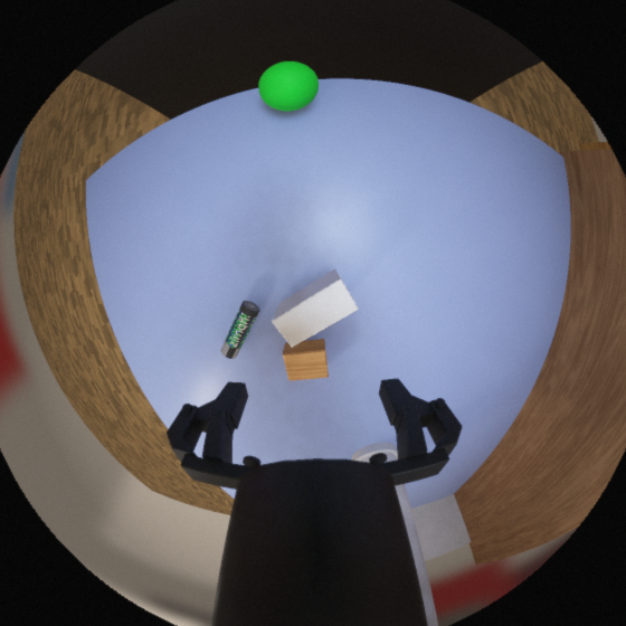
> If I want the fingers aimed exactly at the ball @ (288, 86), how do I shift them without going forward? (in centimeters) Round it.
2 cm left; 21 cm up
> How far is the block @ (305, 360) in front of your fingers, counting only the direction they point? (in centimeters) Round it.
about 11 cm
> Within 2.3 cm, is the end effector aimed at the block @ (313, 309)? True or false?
true
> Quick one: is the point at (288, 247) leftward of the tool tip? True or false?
true
